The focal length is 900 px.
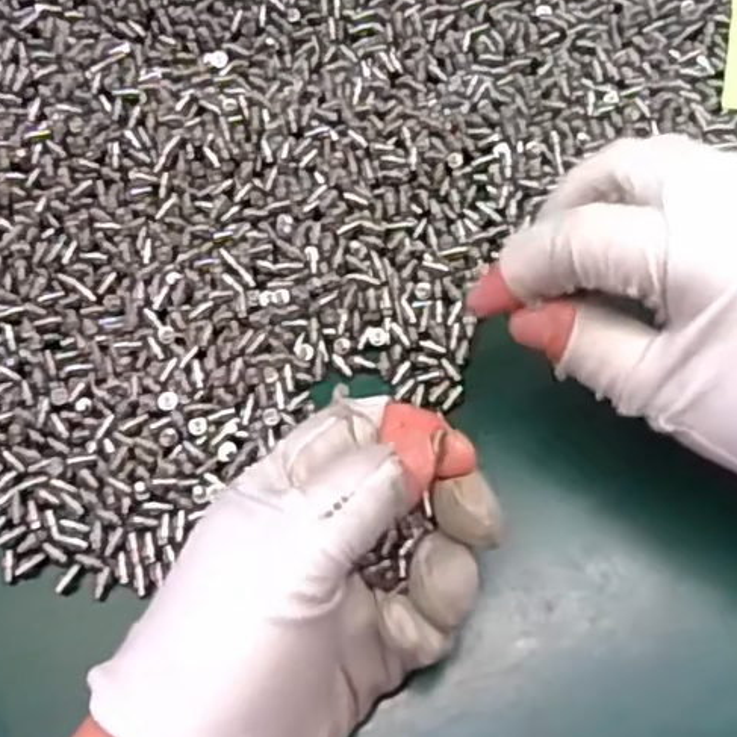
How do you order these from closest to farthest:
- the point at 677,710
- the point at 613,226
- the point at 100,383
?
1. the point at 613,226
2. the point at 677,710
3. the point at 100,383

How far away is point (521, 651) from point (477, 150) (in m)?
0.180

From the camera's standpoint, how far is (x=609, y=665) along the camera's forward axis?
0.281 m

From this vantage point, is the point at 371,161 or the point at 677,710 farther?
the point at 371,161

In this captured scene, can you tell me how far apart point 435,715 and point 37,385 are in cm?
16.8

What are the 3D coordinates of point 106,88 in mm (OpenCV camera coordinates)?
(-99, -106, 329)

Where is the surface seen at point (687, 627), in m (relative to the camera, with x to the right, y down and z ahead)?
(0.095, 0.075, 0.281)

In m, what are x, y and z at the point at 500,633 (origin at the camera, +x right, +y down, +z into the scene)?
(0.040, 0.079, 0.288)

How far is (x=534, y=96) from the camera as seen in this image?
353mm

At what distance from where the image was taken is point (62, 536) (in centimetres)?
30.0

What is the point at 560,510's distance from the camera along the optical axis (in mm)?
298

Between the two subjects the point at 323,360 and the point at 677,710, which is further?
the point at 323,360

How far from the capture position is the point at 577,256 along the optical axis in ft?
0.775

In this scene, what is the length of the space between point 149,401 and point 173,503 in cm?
3.6

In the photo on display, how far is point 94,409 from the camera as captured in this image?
314mm

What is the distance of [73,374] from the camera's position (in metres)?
0.318

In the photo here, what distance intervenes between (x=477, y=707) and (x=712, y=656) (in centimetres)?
7.0

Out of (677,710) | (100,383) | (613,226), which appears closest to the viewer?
(613,226)

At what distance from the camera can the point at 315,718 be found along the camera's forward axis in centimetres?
23.5

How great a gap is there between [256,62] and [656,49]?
0.166 meters

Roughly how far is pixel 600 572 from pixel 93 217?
213 mm

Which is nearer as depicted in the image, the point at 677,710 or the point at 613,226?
the point at 613,226

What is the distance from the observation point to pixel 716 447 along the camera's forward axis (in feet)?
0.798
